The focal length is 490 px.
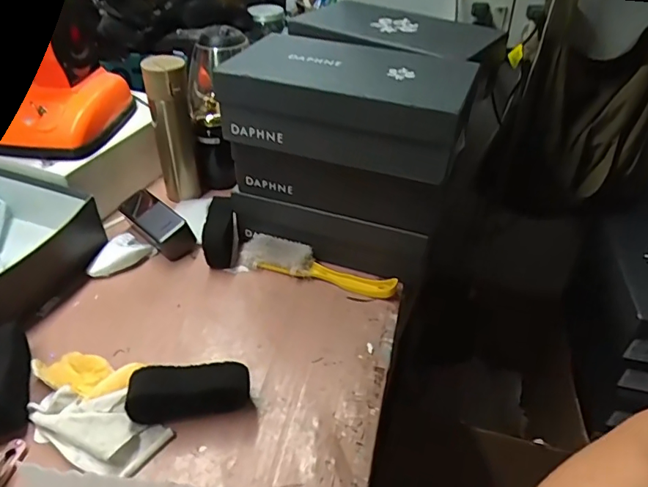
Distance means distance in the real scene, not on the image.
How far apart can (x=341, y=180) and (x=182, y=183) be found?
349 mm

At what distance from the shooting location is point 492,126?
0.868 metres

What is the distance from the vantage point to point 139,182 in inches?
33.43

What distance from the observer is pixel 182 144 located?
807mm

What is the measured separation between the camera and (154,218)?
74.7cm

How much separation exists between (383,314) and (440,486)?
61.0 centimetres

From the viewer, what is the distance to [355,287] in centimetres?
70.4

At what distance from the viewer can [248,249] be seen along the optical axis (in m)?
0.728

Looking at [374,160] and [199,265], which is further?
[199,265]

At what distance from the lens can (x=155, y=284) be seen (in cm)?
71.2

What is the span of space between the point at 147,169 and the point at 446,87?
19.95 inches

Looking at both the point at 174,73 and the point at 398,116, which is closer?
the point at 398,116

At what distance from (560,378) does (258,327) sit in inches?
33.20

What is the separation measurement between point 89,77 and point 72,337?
0.432m

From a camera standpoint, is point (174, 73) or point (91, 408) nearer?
point (91, 408)

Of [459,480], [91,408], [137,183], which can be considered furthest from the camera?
[459,480]

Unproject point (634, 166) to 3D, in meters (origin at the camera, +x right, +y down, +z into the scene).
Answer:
(0.572, -0.142, 0.909)

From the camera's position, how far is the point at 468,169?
0.983m

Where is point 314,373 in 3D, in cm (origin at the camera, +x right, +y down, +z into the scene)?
(-1.1, 15.7, 59.7)

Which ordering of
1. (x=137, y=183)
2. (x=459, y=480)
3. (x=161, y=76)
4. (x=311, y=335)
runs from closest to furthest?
(x=311, y=335)
(x=161, y=76)
(x=137, y=183)
(x=459, y=480)

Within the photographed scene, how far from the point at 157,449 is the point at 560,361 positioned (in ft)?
3.114

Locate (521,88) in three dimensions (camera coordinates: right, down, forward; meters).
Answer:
(0.366, -0.288, 0.915)

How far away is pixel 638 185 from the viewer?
0.962 meters
